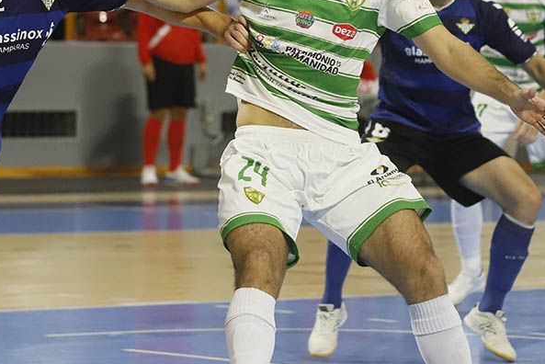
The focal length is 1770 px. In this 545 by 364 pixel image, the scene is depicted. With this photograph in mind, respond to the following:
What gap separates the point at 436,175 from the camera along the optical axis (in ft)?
32.8

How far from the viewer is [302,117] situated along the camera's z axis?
22.5ft

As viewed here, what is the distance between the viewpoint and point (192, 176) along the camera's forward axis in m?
22.3

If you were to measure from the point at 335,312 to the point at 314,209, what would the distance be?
291 cm

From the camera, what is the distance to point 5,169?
21.8 m

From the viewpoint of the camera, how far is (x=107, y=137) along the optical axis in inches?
878

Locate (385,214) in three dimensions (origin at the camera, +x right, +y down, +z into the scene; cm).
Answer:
(42, 12, 663)

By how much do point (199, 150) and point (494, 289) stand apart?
1343 centimetres

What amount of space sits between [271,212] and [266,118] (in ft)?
1.63

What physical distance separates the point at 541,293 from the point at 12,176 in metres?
10.8

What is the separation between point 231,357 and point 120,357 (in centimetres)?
285

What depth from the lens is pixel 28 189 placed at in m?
19.9

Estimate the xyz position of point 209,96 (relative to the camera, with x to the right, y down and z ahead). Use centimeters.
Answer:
(-82, -110, 2278)

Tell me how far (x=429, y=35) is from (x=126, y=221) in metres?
9.99

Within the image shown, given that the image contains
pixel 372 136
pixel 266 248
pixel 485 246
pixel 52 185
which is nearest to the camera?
pixel 266 248

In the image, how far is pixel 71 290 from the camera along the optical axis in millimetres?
11865

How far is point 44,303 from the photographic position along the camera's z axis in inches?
439

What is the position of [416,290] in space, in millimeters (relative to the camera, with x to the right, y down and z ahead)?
(539, 407, 6642)

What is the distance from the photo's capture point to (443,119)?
9.89 metres

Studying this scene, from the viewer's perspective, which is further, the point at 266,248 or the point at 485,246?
the point at 485,246

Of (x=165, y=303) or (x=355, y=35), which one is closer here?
(x=355, y=35)

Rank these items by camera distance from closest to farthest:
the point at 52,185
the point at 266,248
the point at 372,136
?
the point at 266,248 < the point at 372,136 < the point at 52,185

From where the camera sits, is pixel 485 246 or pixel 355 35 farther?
pixel 485 246
